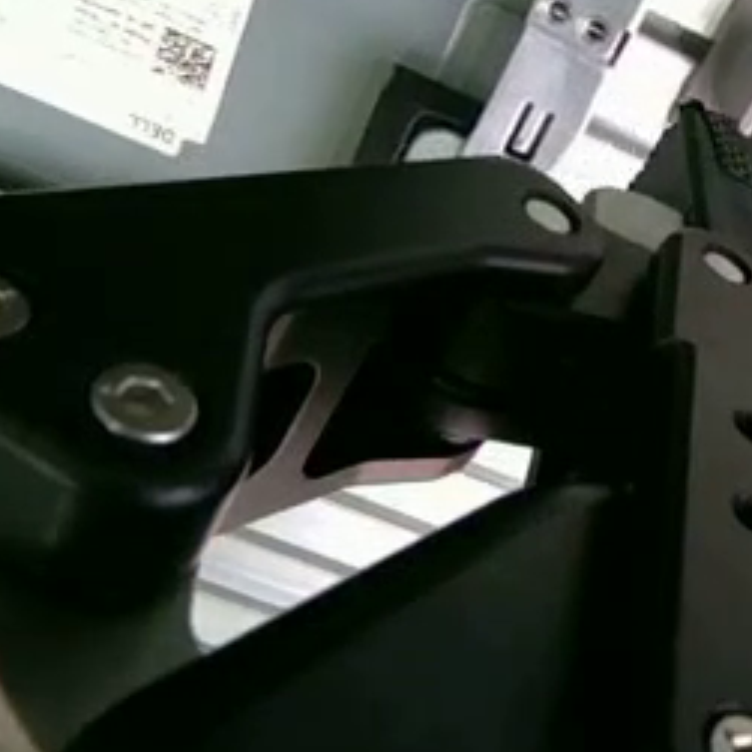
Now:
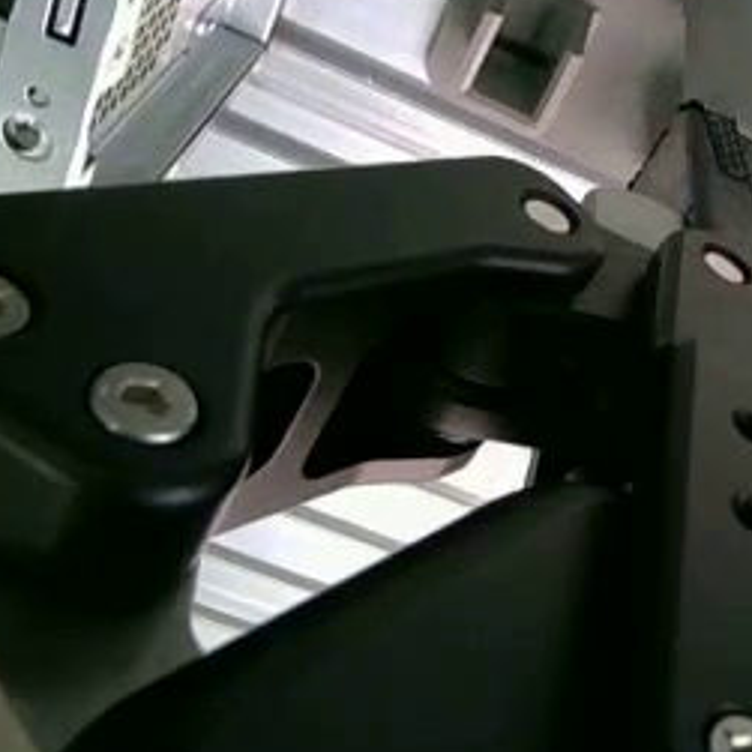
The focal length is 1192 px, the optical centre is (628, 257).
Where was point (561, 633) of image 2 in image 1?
on the gripper
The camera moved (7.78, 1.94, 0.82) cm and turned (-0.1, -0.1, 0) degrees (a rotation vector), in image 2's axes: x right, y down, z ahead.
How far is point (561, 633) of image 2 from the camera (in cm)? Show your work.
In image 1: it moves with the camera, so can't triangulate
Depth by eye ~ 7.8 cm
